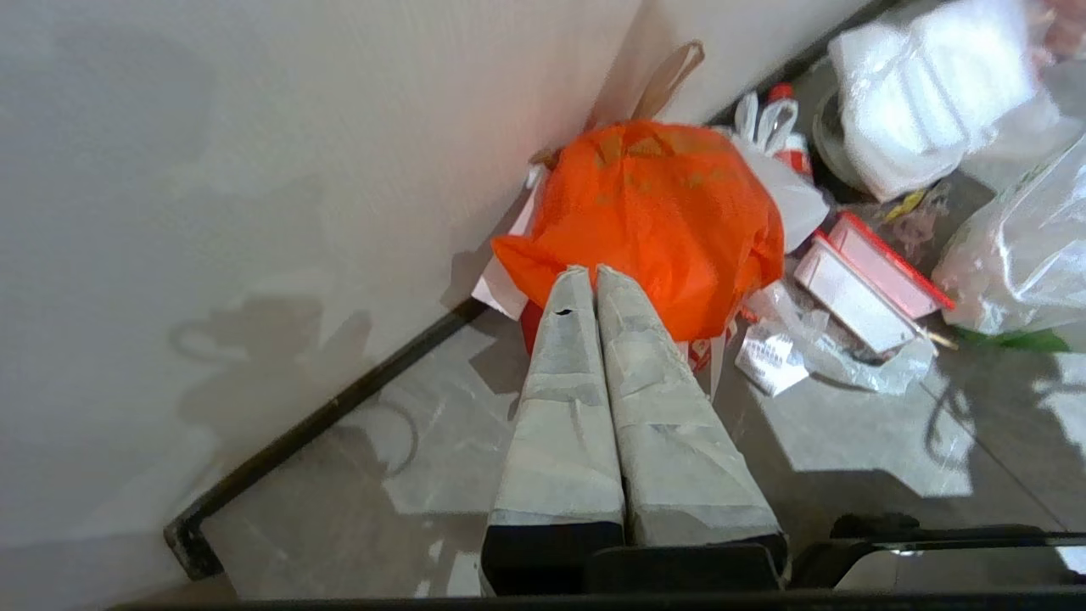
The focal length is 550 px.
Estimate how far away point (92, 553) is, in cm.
56.4
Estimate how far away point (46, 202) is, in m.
0.243
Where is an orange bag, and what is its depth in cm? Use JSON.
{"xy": [657, 209], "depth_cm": 43.4}
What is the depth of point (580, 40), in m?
0.406
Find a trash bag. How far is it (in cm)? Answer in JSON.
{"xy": [1008, 272], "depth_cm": 59.2}
